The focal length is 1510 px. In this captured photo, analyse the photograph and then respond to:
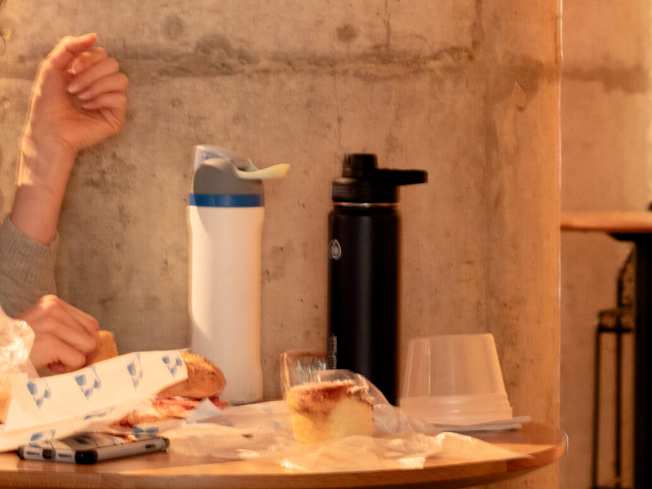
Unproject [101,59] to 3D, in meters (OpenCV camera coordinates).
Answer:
(-0.40, -0.33, 2.69)

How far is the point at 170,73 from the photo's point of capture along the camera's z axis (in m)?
2.72

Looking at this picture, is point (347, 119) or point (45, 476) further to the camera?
point (347, 119)

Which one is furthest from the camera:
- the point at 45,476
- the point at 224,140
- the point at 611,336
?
the point at 611,336

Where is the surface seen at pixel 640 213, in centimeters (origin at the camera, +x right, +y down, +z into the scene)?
(97, -10, 473)

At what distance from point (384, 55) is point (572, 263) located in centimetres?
261

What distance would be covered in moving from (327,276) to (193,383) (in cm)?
48

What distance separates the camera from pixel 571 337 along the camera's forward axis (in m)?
5.21

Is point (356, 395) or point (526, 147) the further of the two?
point (526, 147)

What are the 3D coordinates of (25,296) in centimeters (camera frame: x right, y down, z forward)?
(-52, 9, 261)

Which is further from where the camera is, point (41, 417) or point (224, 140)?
point (224, 140)

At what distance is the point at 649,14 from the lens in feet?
18.0

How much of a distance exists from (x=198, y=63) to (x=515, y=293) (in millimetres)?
757

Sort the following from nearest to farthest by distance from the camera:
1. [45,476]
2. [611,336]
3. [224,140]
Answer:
[45,476] → [224,140] → [611,336]

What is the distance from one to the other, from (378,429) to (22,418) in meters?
0.48

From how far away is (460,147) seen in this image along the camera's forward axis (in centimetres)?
283

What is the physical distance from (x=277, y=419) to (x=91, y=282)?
684 millimetres

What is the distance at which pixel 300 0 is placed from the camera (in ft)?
8.84

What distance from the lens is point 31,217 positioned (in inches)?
104

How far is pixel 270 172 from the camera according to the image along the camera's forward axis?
2.45m

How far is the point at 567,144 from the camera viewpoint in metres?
5.27

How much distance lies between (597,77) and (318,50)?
2.71m

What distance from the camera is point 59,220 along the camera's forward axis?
2.78 metres
